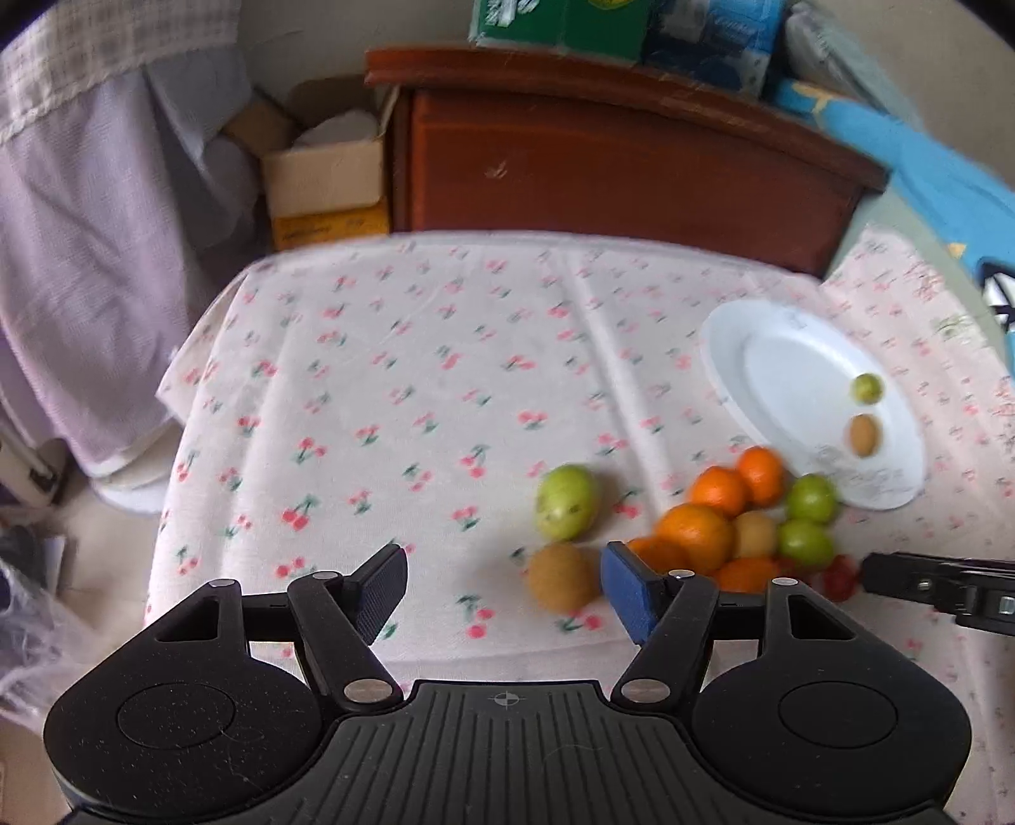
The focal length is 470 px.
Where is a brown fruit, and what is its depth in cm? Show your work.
Pixel: (562, 580)
Edge pixels: (535, 598), (587, 558)
Size in pixels = sqrt((587 - 535)^2 + (598 - 558)^2) = 66 px
Physical size: about 2.6 cm
Distance from the camera = focal length * physical size / size in pixels = 470 * 2.6 / 66 = 18.5 cm
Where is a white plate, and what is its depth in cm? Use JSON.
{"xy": [780, 368], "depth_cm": 30.6}
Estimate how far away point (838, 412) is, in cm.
28.5
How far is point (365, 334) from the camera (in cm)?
28.1
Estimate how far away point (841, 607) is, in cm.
18.7
